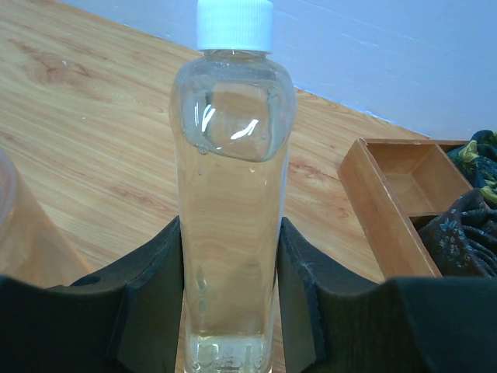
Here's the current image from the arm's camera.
1. State the lateral offset of the wooden tray located at (399, 183) with respect to the gripper tips. Answer in millimeters. Use signs: + is right.
+171
2. Along the gripper's forward direction, how far do the fingertips have left to the wooden tray located at (399, 183)? Answer in millimeters.
129
